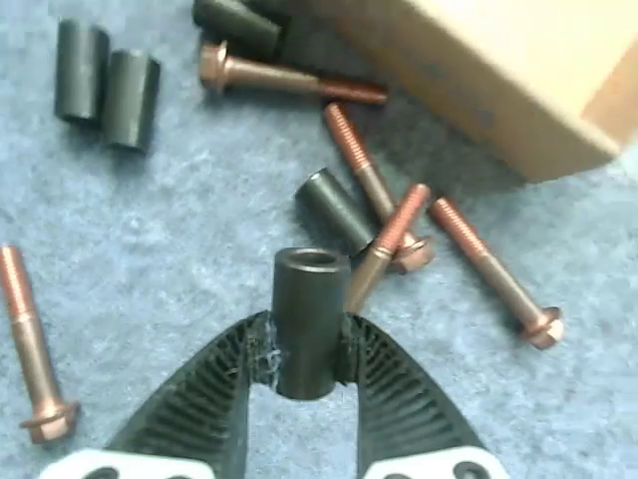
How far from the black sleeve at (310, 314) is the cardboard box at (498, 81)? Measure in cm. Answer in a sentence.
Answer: A straight line from the cardboard box at (498, 81) to the black sleeve at (310, 314) would be 9.4 centimetres long.
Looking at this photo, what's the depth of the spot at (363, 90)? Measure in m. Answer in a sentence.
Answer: Seen from the camera, the spot at (363, 90) lies at a depth of 0.184 metres.
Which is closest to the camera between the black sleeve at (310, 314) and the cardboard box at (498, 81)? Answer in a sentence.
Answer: Between the black sleeve at (310, 314) and the cardboard box at (498, 81), the one that comes first in depth is the black sleeve.
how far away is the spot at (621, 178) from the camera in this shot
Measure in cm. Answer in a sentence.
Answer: Seen from the camera, the spot at (621, 178) lies at a depth of 19.6 centimetres.
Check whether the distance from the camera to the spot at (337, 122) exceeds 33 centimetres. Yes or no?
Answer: no
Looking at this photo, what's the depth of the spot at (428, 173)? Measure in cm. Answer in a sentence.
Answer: The spot at (428, 173) has a depth from the camera of 19.2 centimetres.
